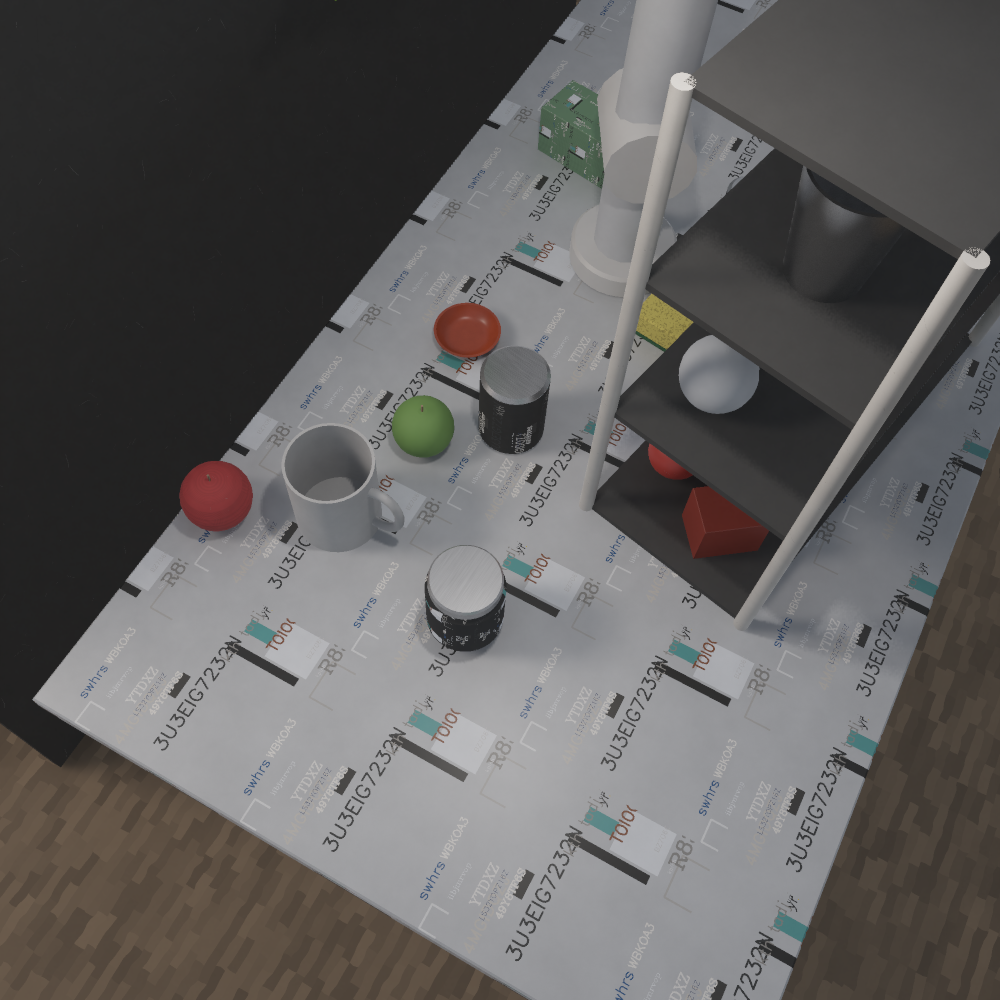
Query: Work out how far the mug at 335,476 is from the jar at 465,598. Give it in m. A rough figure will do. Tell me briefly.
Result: Around 0.25 m, point to point.
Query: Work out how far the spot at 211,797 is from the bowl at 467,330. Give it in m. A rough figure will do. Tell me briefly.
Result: Around 0.59 m, point to point.
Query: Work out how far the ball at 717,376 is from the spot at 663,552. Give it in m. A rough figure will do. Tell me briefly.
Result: Around 0.26 m, point to point.
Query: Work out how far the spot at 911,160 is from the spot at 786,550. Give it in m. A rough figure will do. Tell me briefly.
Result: Around 0.39 m, point to point.
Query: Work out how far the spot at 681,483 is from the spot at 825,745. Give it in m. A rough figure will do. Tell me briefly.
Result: Around 0.31 m, point to point.
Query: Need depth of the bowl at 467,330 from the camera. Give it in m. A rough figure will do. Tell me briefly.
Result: The camera is 1.27 m from the bowl at 467,330.
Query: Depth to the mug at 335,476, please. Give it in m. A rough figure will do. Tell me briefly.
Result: Maybe 1.17 m.
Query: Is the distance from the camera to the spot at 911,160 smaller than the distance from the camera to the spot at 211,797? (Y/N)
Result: Y
